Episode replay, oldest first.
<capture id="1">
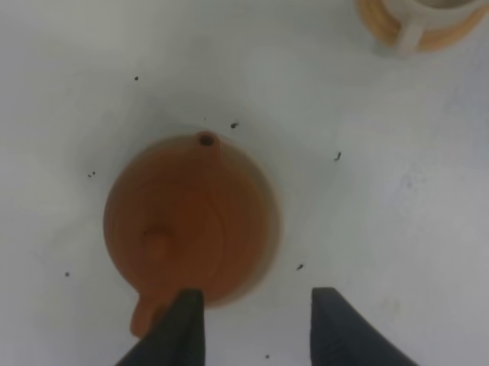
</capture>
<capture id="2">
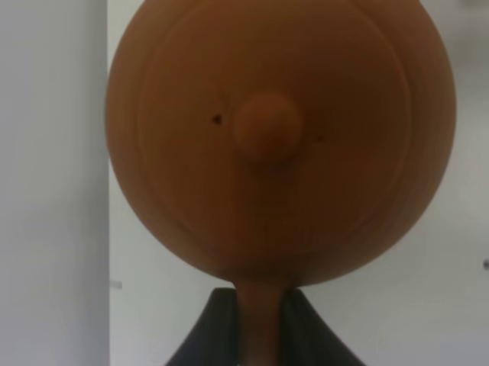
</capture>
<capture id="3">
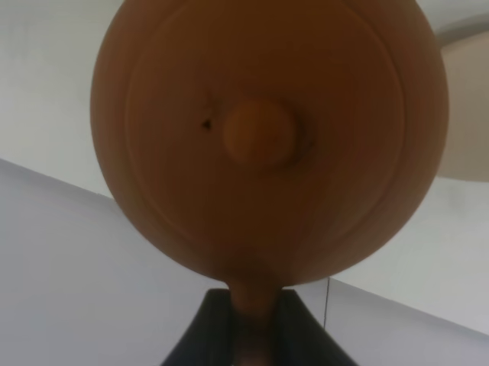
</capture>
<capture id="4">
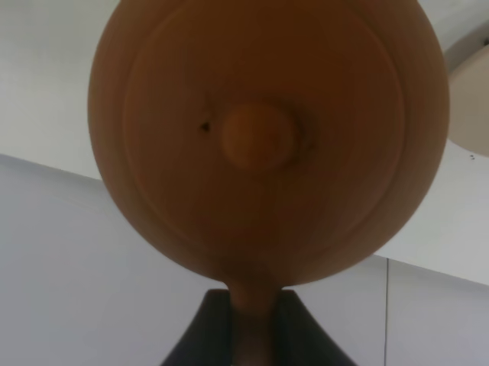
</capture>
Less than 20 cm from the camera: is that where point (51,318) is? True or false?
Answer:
false
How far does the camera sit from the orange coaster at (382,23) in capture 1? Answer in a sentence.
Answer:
From the lens, the orange coaster at (382,23) in capture 1 is about 22.6 cm away.
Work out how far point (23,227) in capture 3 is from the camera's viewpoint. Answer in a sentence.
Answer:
Point (23,227) in capture 3 has a depth from the camera of 35.0 cm.
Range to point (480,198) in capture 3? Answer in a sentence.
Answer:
From the look of it, point (480,198) in capture 3 is 28.0 cm from the camera.
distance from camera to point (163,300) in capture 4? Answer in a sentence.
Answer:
The z-distance from the camera to point (163,300) in capture 4 is 37.8 cm.
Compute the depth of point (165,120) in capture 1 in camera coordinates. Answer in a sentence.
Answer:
Measured from the camera, point (165,120) in capture 1 is 25.5 cm away.
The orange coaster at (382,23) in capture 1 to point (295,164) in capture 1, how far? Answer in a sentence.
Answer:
Between the orange coaster at (382,23) in capture 1 and point (295,164) in capture 1, the distance is 8.2 cm.
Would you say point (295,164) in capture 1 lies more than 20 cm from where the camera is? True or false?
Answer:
true
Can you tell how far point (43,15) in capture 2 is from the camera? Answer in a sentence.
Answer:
The distance between the lens and point (43,15) in capture 2 is 21.8 cm.
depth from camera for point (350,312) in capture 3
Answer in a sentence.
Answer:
From where the picture was taken, point (350,312) in capture 3 is about 36.8 cm away.
